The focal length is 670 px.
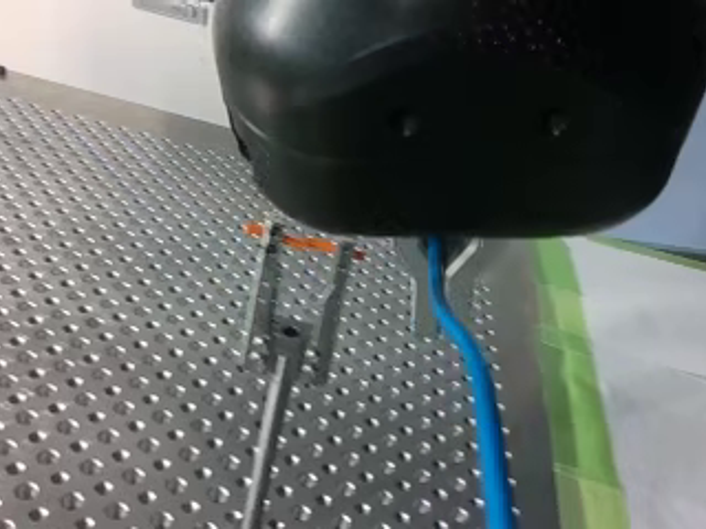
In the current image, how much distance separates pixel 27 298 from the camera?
41.2 centimetres

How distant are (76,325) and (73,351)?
2.3 centimetres

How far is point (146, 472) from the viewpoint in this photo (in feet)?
1.063

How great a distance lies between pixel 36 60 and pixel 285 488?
1056mm

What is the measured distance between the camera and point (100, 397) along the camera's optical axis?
358mm

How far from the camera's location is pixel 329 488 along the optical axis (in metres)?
0.338

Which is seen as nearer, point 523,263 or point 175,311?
point 175,311

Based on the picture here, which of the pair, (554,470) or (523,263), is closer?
(554,470)

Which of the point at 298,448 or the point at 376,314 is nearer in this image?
the point at 298,448

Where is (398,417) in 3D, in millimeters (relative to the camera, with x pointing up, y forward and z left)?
(-90, 391, -27)

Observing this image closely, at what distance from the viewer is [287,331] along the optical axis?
245 millimetres

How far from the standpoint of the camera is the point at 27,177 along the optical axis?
0.529 metres

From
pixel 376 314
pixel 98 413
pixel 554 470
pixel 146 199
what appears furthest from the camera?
pixel 146 199

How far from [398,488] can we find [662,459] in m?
0.189

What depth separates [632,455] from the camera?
0.411 meters

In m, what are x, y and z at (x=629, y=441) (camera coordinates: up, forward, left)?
(-0.115, 0.422, -0.179)

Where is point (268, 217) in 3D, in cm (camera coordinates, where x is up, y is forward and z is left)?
(3.9, 56.1, 7.0)

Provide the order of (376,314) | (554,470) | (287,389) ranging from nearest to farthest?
(287,389), (554,470), (376,314)

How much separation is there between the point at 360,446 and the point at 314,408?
1.41 inches

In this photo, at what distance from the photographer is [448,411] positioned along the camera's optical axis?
0.405 m

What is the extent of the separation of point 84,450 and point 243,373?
0.318 feet

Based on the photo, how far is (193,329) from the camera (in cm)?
42.1

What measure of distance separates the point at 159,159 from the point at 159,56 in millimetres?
607
